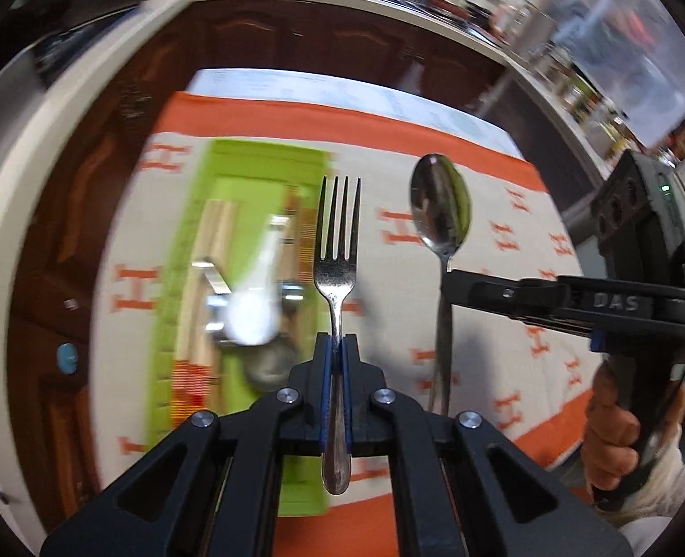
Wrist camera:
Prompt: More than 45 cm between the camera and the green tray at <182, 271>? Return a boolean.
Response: false

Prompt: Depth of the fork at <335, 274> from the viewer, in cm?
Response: 14.0 cm

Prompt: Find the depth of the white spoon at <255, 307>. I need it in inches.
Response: 7.9 in

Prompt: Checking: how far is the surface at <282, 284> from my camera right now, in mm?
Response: 224 mm

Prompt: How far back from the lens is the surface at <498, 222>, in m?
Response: 0.348 m

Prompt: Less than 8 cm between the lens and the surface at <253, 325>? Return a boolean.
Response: false

